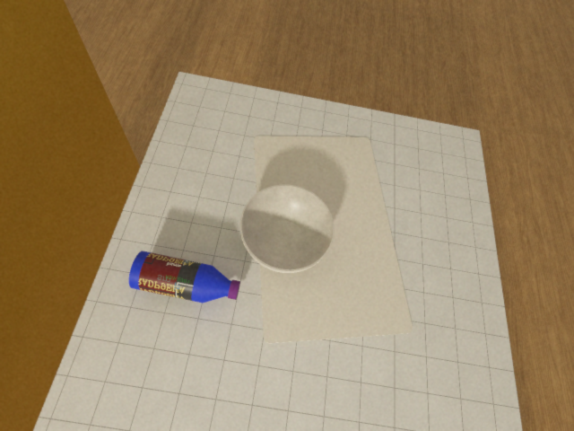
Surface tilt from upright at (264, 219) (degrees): 52°
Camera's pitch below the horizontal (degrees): 63°
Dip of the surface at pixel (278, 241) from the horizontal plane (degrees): 0°
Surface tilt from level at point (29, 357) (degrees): 90°
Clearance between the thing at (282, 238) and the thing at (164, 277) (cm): 4cm
